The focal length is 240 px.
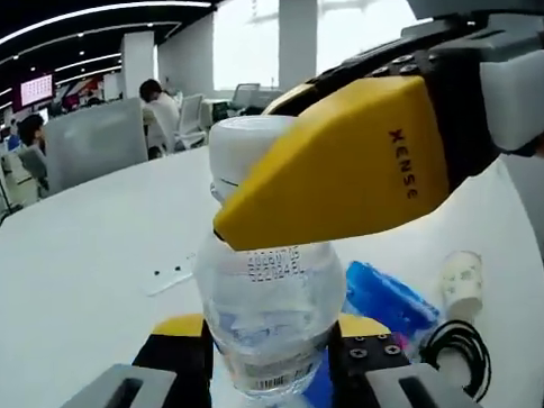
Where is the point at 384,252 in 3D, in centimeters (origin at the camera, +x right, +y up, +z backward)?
(18.2, -7.9, -35.1)

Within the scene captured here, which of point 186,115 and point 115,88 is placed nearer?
point 186,115

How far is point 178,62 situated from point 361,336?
5968mm

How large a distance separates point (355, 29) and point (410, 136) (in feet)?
9.206

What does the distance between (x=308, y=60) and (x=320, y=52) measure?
8.00 inches

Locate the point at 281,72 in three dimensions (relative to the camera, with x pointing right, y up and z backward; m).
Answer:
(0.112, 1.775, -2.880)

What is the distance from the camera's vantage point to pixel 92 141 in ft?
2.420

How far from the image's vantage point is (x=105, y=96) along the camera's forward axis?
13.003ft

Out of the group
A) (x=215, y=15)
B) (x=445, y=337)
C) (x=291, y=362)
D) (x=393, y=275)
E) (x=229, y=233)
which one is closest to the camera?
(x=229, y=233)

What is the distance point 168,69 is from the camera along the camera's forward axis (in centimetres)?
482.4

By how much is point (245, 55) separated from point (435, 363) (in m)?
4.014

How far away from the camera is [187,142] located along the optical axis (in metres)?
1.884

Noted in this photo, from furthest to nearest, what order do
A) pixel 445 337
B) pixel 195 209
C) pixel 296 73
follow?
pixel 296 73 > pixel 195 209 > pixel 445 337

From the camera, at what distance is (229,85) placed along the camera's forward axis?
3697mm

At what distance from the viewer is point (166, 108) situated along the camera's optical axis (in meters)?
1.720

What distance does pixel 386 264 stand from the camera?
1.073 ft

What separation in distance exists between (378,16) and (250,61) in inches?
82.57

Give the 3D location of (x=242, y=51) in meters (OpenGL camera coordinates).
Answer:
(-0.506, 2.445, -3.247)

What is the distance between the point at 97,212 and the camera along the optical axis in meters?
0.491

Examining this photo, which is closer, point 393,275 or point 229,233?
point 229,233

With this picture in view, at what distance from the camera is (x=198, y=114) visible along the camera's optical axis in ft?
7.629

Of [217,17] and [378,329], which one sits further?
[217,17]

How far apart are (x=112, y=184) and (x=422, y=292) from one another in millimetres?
818
